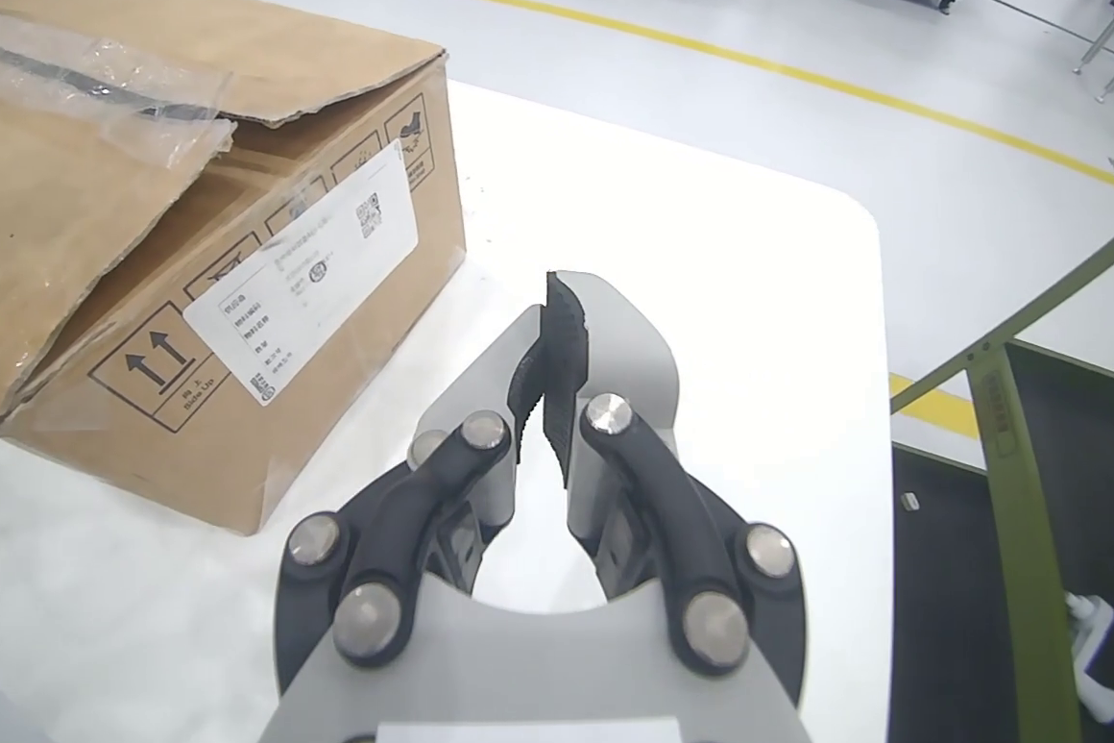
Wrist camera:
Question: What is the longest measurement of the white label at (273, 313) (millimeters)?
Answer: Roughly 126 mm.

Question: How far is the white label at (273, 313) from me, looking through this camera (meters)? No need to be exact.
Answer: 0.20 m.

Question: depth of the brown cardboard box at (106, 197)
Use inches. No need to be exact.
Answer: It's roughly 6 in from the lens.

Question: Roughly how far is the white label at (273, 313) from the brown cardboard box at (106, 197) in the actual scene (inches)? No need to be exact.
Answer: They're about 3 in apart.

